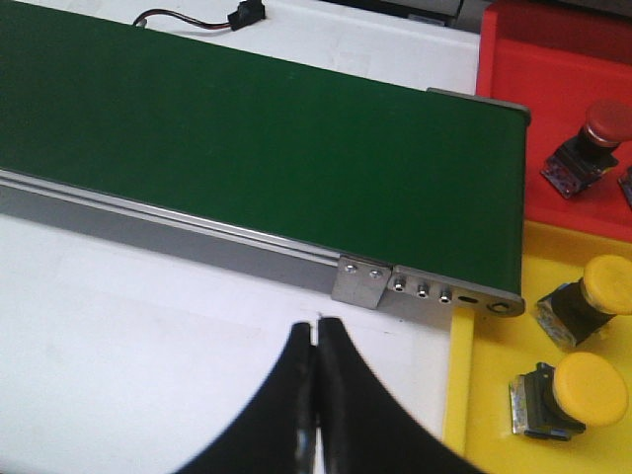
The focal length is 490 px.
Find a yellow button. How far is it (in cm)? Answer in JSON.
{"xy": [589, 387], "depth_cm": 25.7}
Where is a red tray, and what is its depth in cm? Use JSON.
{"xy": [554, 59], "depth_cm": 49.0}
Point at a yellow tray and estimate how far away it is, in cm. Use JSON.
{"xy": [495, 350], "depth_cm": 34.1}
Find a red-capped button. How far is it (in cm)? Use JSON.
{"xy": [608, 118], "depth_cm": 34.8}
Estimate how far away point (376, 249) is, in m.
0.298
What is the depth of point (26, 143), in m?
0.323
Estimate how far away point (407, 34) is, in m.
0.503
